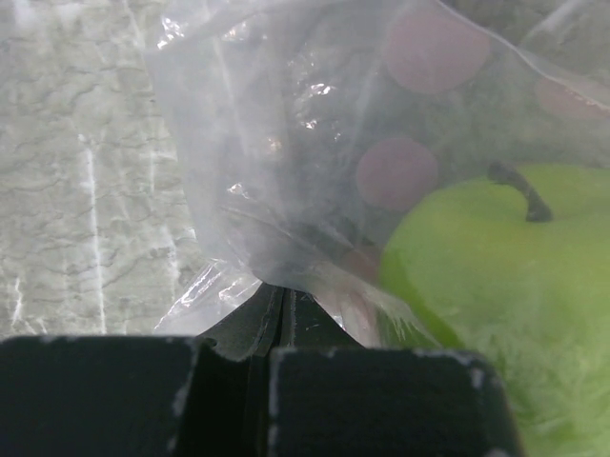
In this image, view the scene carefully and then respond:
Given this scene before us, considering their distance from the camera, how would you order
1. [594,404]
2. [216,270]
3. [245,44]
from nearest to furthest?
[594,404] < [245,44] < [216,270]

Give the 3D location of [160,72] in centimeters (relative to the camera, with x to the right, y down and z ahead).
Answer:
(-4.5, -5.0, 11.7)

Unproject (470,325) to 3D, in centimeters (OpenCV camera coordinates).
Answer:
(4.6, 2.6, 10.2)

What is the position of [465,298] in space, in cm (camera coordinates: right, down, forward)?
(4.6, 1.9, 10.5)

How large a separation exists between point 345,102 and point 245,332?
0.074 m

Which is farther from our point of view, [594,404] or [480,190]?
[480,190]

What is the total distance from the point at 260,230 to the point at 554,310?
0.097 m

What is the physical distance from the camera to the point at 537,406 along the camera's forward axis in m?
0.092

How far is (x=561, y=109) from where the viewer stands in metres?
0.105

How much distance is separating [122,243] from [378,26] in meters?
0.129

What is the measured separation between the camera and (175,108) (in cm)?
12.2

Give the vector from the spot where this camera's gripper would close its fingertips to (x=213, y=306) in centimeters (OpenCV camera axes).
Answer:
(-3.6, 1.7, 2.4)

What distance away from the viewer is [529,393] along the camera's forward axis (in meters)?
0.093

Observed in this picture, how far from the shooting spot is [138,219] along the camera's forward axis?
150mm

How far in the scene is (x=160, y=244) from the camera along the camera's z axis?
6.12 inches

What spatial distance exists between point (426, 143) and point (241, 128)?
0.194 ft

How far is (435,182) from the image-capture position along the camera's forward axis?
12.3cm

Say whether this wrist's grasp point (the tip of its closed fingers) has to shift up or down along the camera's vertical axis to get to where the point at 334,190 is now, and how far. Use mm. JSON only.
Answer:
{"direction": "up", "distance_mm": 32}

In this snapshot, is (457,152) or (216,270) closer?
(457,152)

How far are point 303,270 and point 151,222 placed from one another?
0.064 metres

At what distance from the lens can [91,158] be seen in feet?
0.451

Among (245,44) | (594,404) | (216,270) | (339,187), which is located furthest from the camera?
(216,270)

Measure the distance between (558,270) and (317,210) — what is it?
0.075 metres

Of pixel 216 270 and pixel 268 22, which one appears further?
pixel 216 270

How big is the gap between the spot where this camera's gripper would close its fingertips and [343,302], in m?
0.026

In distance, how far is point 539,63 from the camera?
0.100 m

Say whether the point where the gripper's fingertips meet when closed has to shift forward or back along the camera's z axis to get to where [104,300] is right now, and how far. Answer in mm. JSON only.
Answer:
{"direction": "forward", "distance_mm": 31}
